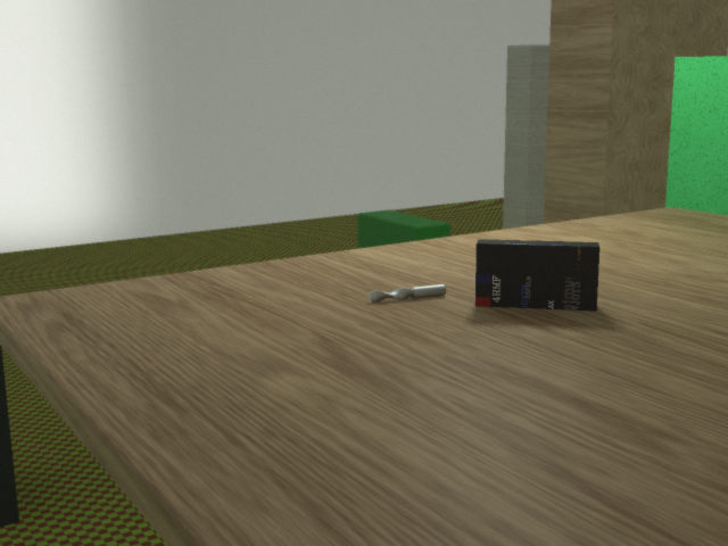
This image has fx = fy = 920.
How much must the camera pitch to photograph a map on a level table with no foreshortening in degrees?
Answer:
77°
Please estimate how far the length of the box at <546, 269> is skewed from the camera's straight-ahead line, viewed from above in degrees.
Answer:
79°
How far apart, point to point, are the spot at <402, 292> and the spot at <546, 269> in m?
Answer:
0.160 m
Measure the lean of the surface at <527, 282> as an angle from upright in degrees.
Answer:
0°
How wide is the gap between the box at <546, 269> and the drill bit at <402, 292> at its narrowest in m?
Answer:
0.037 m
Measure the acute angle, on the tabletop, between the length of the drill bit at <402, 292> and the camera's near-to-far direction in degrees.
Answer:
70°
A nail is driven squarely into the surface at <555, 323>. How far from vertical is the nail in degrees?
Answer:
0°
